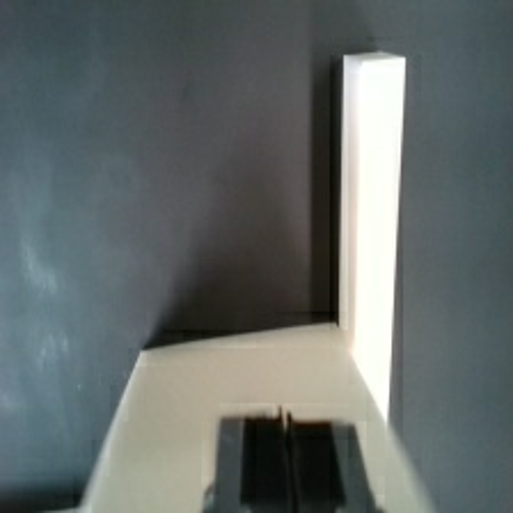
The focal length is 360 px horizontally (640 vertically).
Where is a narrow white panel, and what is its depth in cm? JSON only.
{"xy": [372, 207], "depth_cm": 18.0}
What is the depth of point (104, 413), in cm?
22.3
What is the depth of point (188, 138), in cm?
19.6
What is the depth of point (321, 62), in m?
0.20
